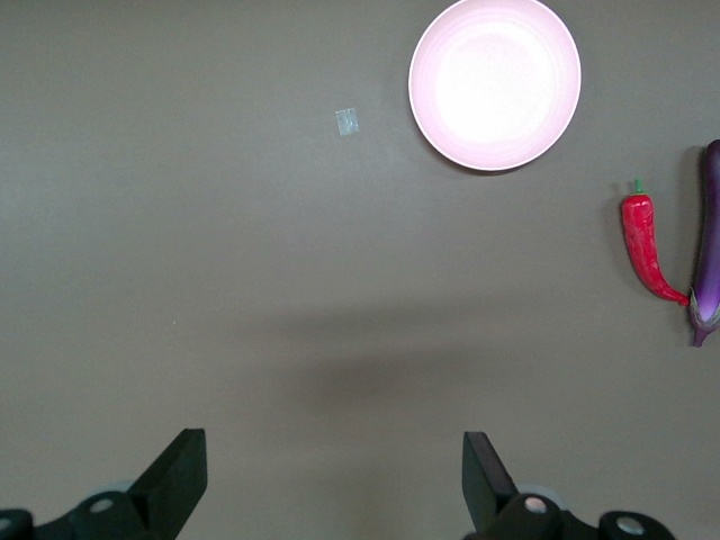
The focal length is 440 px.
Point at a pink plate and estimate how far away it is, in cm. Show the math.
Position in the image: (496, 62)
Edge pixels: (408, 85), (579, 85)
Size in pixels = 579 - 408 = 171 px
True size ≈ 19.7 cm
Depth = focal length × true size / size in pixels = 440 × 19.7 / 171 = 50.7 cm
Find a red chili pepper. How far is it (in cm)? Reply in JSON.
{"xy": [638, 222], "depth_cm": 51.5}
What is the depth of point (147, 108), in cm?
54.3
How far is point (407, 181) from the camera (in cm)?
54.1
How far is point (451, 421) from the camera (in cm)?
58.5
